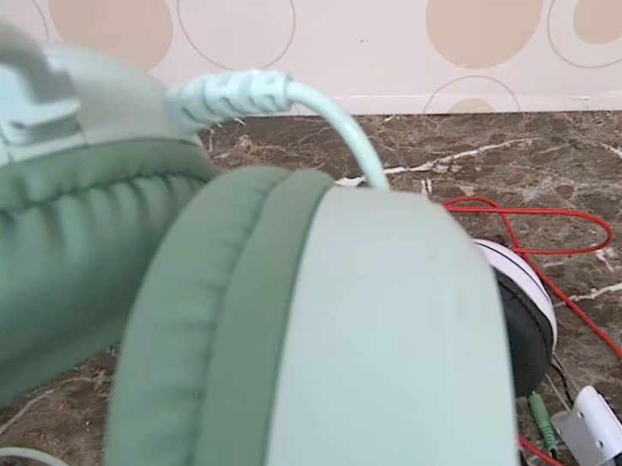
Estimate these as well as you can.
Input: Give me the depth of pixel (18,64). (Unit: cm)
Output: 8.9 cm
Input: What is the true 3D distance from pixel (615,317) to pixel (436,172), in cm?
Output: 18.6 cm
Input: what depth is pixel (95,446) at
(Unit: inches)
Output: 14.8 in
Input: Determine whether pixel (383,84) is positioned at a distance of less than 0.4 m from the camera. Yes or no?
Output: no
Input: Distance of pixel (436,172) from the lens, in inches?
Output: 20.0 in
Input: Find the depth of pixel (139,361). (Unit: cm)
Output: 6.9 cm
